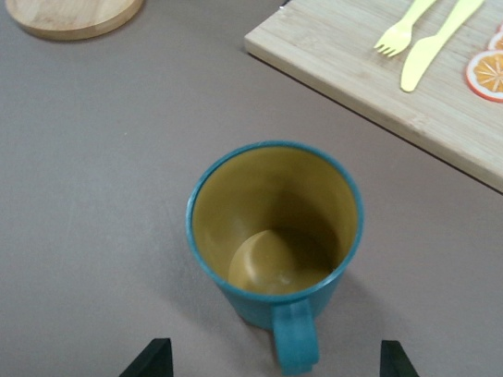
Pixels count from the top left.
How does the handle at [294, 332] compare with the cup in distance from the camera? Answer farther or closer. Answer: closer
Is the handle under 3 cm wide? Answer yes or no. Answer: yes
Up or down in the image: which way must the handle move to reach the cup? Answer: up
